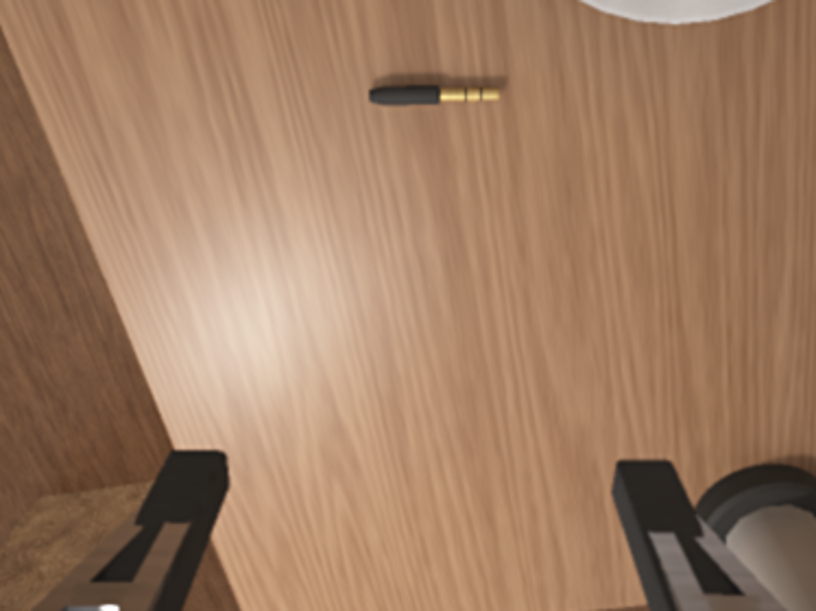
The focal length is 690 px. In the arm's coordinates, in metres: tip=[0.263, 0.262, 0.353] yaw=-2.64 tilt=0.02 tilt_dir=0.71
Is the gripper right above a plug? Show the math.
Plug: pixel (428, 94)
Going straight down, the gripper lands at: (438, 104)
Error right in the picture ≈ -0.005 m
Error up in the picture ≈ 0.005 m
Picture right, in the arm's axes = (cos(yaw), sin(yaw)) = (cos(-2.64), sin(-2.64)) = (-0.877, -0.481)
Picture up, in the arm's axes = (-sin(yaw), cos(yaw)) = (0.481, -0.877)
Move = error right × picture right + error up × picture up = -0.005 × (-0.877, -0.481) + 0.005 × (0.481, -0.877) = (0.007, -0.002) m
New position = tip + move = (0.263, 0.262) + (0.007, -0.002) = (0.270, 0.260) m
Length of the move = √(0.007² + (-0.002)²) = 0.007 m
Lined up (within 0.02 m)? 0.007 < 0.02, so yes
